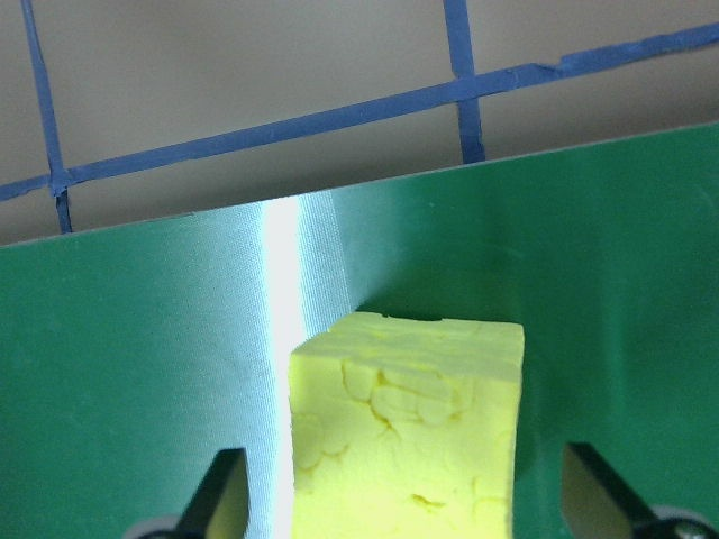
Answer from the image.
[request] In this picture, how far from the camera is the spot at x=201, y=346? [centimetres]
[reply] In camera coordinates, the spot at x=201, y=346 has a depth of 21.2 cm.
[request] Along the viewing direction, how far away is the spot at x=143, y=387? [centimetres]
[reply] The z-distance from the camera to the spot at x=143, y=387 is 22.2 cm.
[request] Please tell me the depth of the spot at x=32, y=137 as seen from the camera. [centimetres]
[reply] The spot at x=32, y=137 sits 31.3 cm from the camera.
[request] What's the range from the camera to the spot at x=96, y=491? [centimetres]
[reply] The depth at the spot at x=96, y=491 is 23.5 cm.
[request] Which is closest to the camera between the spot at x=109, y=398 and the spot at x=88, y=173?
[reply] Of the two, the spot at x=109, y=398 and the spot at x=88, y=173, the one nearest the camera is the spot at x=109, y=398.
[request] Depth reading at the spot at x=607, y=203? [centimetres]
[reply] From where the picture was taken, the spot at x=607, y=203 is about 16.4 cm away.
